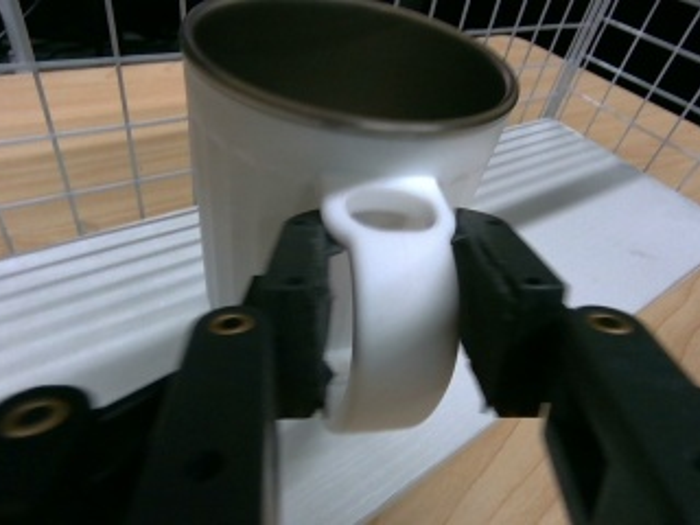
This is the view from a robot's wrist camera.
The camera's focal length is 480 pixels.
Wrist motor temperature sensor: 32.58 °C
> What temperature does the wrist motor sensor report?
32.58 °C.
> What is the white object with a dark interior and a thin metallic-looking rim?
It is a mug.
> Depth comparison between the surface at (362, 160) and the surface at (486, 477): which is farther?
the surface at (486, 477)
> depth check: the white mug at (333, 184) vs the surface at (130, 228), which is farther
the surface at (130, 228)
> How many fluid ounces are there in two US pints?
There are 32 US fluid ounces in two US pints.
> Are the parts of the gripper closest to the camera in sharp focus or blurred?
Blurred.
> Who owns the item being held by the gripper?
The photo does not show who owns it, so I cannot tell.
